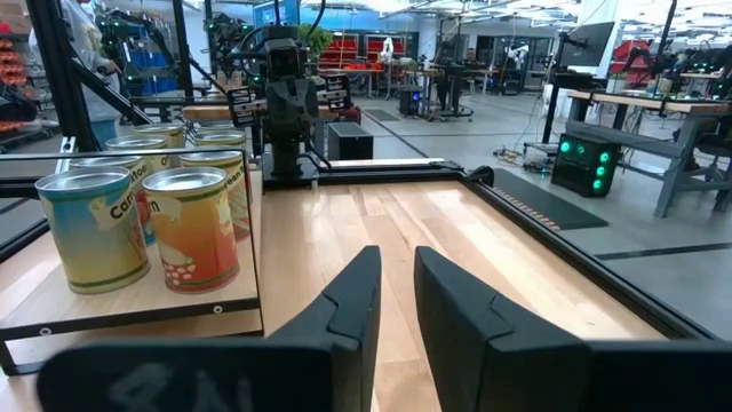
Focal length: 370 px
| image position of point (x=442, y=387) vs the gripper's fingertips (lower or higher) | lower |
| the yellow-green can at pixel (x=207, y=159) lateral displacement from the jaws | left: 0.176 metres |
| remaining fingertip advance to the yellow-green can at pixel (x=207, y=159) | 0.277 metres |
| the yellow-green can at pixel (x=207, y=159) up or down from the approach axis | down |
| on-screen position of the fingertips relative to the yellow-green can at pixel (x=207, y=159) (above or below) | below |
